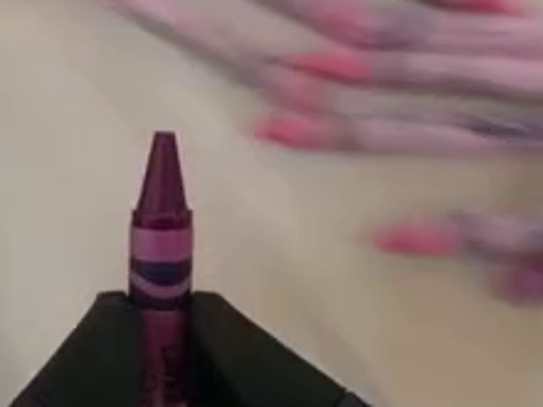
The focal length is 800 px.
In the actual world, the point at [312, 386] is how far from the point at [373, 20]? (Unit: centimetres)
=> 11.8 cm
How far does the camera sit from the point at [373, 331]? (Unit: centimetres)
=> 18.9 cm
Give the depth of the point at [312, 336] relative to the camera. (Unit: centimetres)
=> 19.1 cm
How far off is the point at [346, 164] from whoever took this picture? (Unit: centimetres)
=> 18.9 cm
How far away does the point at [361, 240] sit from the point where this was shot? (Unit: centimetres)
=> 19.0 cm
Distance from the point at [373, 331] to the point at [361, 240]? (Unit: centimetres)
=> 2.1 cm
What's the distance from my viewpoint to the point at [312, 386]? (Unit: centimetres)
=> 8.0 cm
Range to the point at [341, 240]? (Unit: centimetres)
=> 19.0 cm
